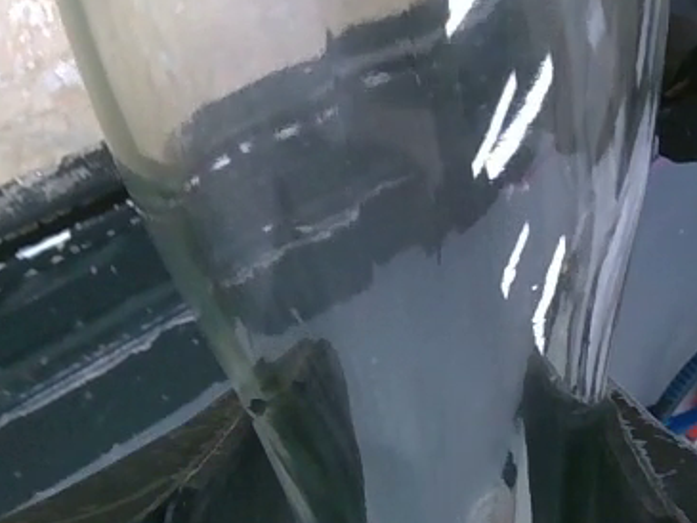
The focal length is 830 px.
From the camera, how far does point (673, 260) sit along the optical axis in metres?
0.629

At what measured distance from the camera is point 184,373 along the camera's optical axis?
1.274 feet

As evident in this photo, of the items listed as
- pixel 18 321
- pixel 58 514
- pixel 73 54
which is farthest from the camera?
pixel 18 321

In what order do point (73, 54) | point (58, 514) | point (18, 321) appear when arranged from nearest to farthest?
1. point (58, 514)
2. point (73, 54)
3. point (18, 321)

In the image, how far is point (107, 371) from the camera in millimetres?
364

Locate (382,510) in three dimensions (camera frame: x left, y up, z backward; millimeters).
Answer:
(-4, -24, -81)

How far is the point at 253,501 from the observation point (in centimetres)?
10.4

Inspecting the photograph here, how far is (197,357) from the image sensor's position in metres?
0.389

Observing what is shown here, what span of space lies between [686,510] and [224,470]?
49 mm

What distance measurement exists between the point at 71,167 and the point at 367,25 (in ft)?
0.655

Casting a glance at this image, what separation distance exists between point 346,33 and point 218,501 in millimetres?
85

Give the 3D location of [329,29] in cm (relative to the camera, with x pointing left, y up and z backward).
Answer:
(0.3, 4.1, -14.5)

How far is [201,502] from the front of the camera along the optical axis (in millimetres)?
86

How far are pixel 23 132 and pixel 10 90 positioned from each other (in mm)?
16

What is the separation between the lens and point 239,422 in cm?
10.8

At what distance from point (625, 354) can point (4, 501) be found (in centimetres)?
47.1

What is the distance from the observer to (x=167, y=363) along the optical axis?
38.0 cm

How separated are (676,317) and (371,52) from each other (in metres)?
0.617

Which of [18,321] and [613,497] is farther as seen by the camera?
[18,321]

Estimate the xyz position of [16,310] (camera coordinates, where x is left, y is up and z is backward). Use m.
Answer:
(0.121, -0.018, -0.330)

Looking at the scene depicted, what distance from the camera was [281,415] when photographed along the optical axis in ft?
0.382
